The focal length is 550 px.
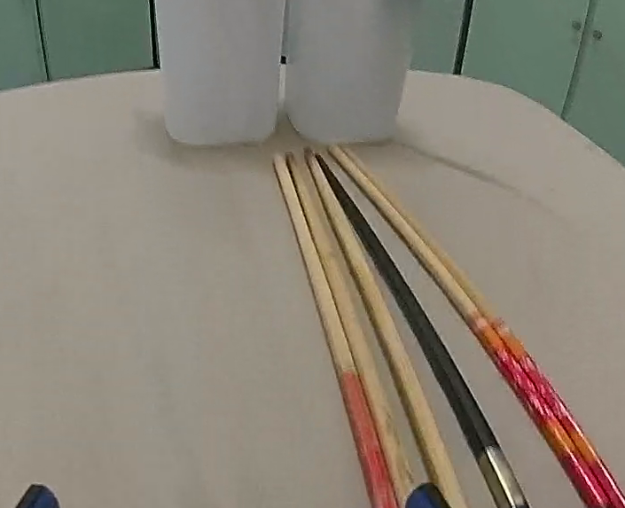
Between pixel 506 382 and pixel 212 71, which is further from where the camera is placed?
pixel 212 71

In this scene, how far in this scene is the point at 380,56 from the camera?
29.4 cm

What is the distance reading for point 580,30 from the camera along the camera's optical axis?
1.324 meters

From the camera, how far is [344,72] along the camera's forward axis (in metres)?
0.298

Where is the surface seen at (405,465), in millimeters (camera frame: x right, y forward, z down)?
(28, 145, 58)

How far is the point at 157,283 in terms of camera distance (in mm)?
206

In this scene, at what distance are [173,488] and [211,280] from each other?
9.1cm

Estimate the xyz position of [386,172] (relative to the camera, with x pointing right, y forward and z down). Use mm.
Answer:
(42, 300, -46)

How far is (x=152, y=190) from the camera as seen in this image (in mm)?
262

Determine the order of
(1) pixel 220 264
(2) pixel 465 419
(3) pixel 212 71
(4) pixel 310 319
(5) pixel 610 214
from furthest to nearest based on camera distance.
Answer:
(5) pixel 610 214, (3) pixel 212 71, (1) pixel 220 264, (4) pixel 310 319, (2) pixel 465 419

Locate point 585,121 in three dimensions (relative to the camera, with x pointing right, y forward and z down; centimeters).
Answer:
(80.8, 144.2, -42.0)

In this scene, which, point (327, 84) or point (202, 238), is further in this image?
point (327, 84)

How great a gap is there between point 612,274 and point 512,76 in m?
1.471

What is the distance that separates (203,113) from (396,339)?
17.6 cm

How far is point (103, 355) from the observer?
0.565 ft

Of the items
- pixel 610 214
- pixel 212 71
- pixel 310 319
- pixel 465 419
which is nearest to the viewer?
pixel 465 419

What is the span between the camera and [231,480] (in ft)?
0.461

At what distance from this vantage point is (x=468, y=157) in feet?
1.086

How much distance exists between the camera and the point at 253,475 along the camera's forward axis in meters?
0.143

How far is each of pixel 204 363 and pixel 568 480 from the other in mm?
127

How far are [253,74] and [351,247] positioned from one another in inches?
4.78

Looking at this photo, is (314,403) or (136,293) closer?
(314,403)

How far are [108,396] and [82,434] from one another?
1.6 centimetres
